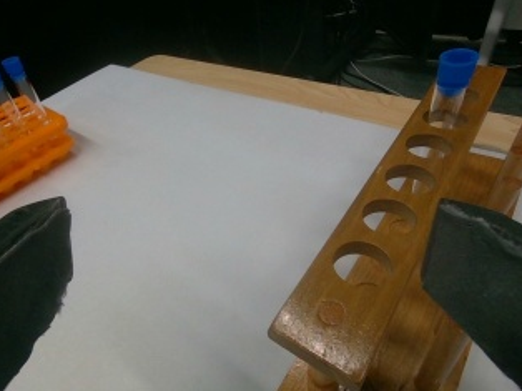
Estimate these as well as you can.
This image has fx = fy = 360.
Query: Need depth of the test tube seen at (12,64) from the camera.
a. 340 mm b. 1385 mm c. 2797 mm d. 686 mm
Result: a.
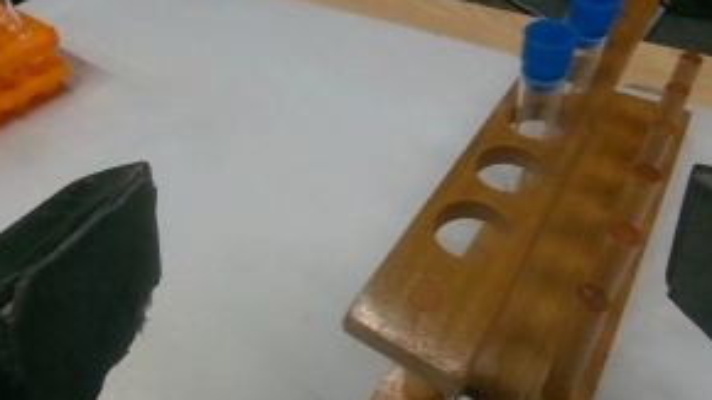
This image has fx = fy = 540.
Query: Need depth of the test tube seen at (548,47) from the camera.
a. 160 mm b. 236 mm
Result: a.
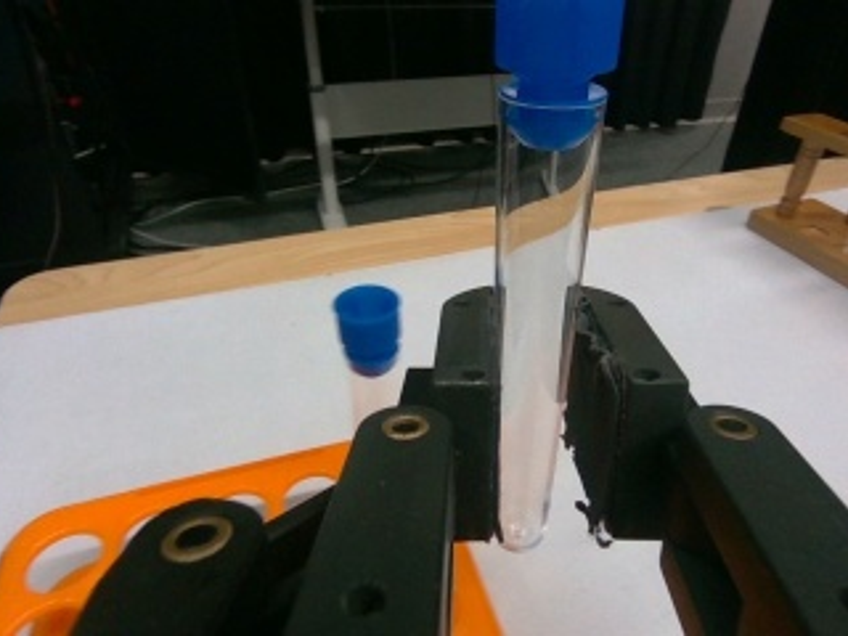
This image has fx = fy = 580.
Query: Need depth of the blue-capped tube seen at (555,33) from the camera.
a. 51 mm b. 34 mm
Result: a.
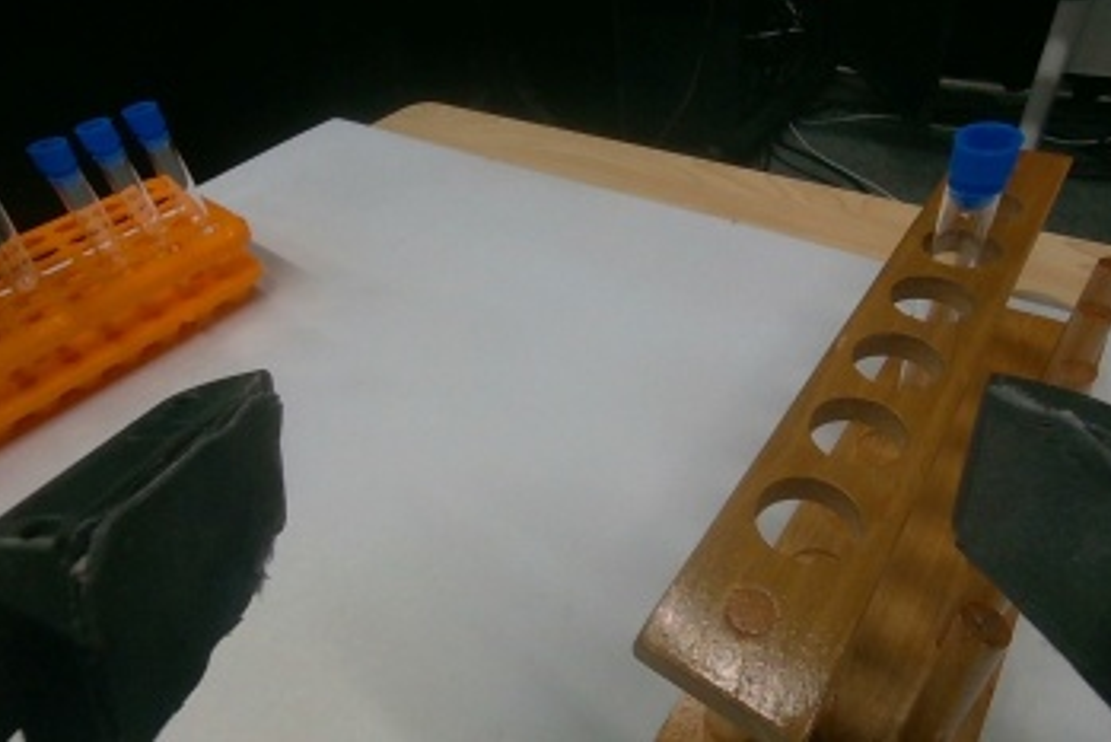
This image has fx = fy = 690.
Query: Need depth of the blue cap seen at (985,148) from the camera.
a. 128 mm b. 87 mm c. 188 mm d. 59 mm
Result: c.
